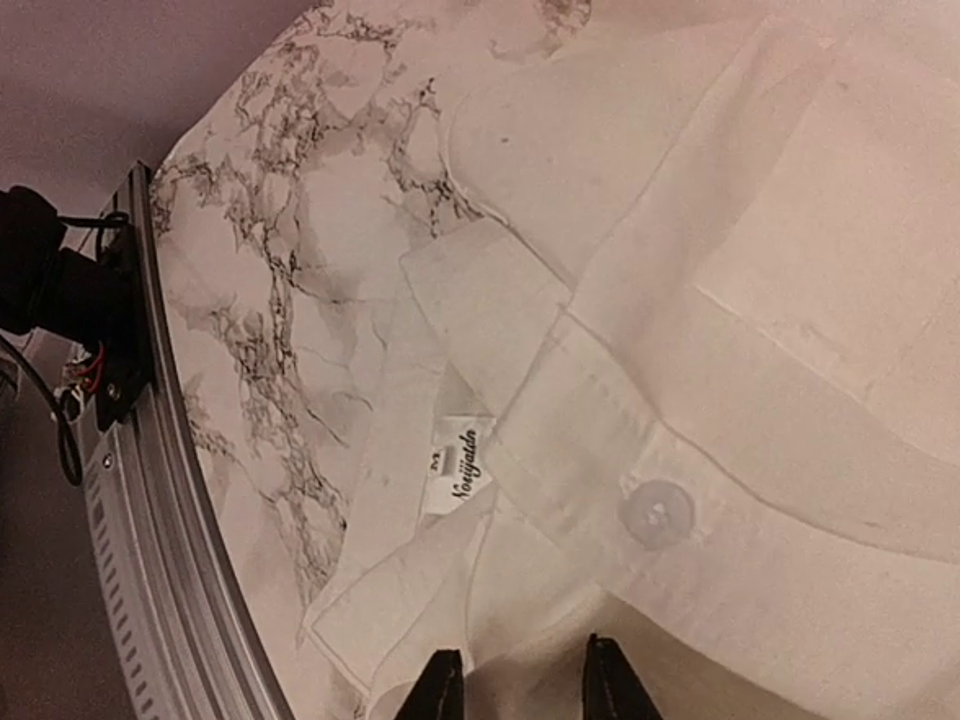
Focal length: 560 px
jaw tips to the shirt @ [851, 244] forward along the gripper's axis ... 5 centimeters
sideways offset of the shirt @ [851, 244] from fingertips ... 8 centimeters to the right
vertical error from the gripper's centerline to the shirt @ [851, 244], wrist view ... 7 centimeters up
